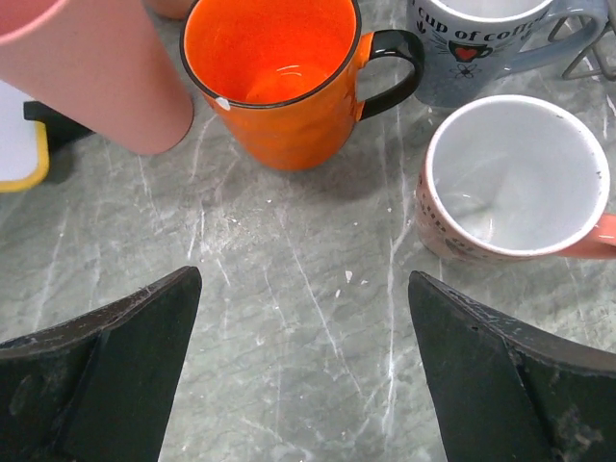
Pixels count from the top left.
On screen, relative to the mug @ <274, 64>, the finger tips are lower.
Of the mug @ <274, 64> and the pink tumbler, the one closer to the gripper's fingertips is the pink tumbler.
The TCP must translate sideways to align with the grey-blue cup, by 7.9 cm to the right.
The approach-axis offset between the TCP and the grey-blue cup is 10.7 cm.
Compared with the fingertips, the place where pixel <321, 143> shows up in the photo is higher.
